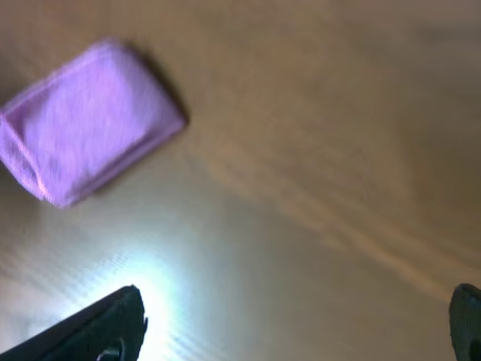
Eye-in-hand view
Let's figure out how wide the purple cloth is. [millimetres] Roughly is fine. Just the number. 108
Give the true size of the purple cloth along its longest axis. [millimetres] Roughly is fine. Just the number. 157
